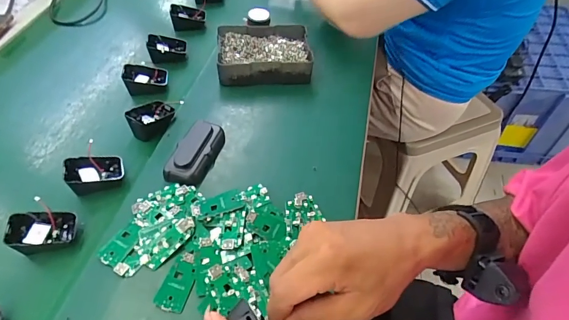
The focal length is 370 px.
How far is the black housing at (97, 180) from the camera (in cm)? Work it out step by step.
Opposite edges: (63, 176), (125, 175)
True size ≈ 8.2 cm
Size in pixels = sqrt((125 - 63)^2 + (176 - 175)^2) = 62 px
Depth = focal length * true size / size in pixels = 370 * 8.2 / 62 = 48.9 cm
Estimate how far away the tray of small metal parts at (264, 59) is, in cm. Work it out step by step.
Opposite edges: (217, 55), (313, 55)
True size ≈ 17.0 cm
Size in pixels = 313 - 217 = 96 px
Depth = focal length * true size / size in pixels = 370 * 17.0 / 96 = 65.5 cm
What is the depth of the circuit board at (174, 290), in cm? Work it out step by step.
Opposite edges: (186, 262), (165, 311)
True size ≈ 5.9 cm
Size in pixels = sqrt((186 - 165)^2 + (311 - 262)^2) = 53 px
Depth = focal length * true size / size in pixels = 370 * 5.9 / 53 = 41.2 cm
